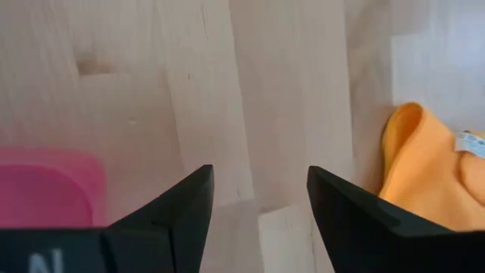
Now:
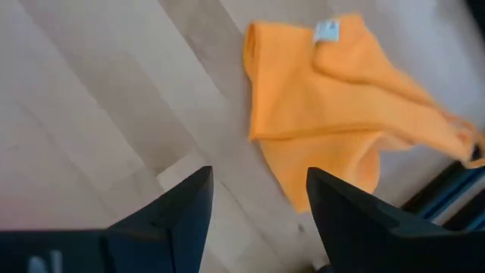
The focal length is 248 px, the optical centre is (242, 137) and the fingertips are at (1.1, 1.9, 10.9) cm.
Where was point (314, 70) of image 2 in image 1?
[456, 179]
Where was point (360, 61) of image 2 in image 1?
out of view
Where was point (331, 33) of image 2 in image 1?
[480, 150]
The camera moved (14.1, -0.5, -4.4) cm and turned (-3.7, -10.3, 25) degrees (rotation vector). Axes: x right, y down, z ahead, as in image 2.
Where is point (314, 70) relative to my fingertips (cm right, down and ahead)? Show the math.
Match in image 1: (456, 179)
Lens distortion: small
Corrected for the turn = (456, 179) rotated by (3.7, 10.3, -25) degrees = (543, 45)
Disparity in x = 543 - 314 = 229 px
Pixels from centre = 543 - 242 = 301 px
Depth = (focal length * move right - pixels from centre * move ahead) / disparity = (248 * 14.1 - 301 * (-4.4)) / 229 = (3496.8 - (-1324.4)) / 229 = 4821.2 / 229 = 21.1 cm
Right of the camera = (x - centre x) * depth / focal length = (314 - 242) * 21.1 / 248 = 6.1 cm
Down from the camera = (y - centre y) * depth / focal length = (70 - 137) * 21.1 / 248 = -5.7 cm
From the fingertips = (right, down, depth) - fingertips = (6.1, -5.7, 21.1) - (1.1, 1.9, 10.9) = (5.0, -7.6, 10.2) cm
Between the fingers? no
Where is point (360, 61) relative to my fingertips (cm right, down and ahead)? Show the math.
Match in image 1: out of view, so can't triangulate
Estimated depth ~ 21.0 cm
Right of the camera = (x - centre x) * depth / focal length = (360 - 242) * 21.0 / 248 = 10.0 cm
Down from the camera = (y - centre y) * depth / focal length = (61 - 137) * 21.0 / 248 = -6.4 cm
From the fingertips = (right, down, depth) - fingertips = (10.0, -6.4, 21.0) - (1.1, 1.9, 10.9) = (8.9, -8.3, 10.1) cm
Between the fingers? no
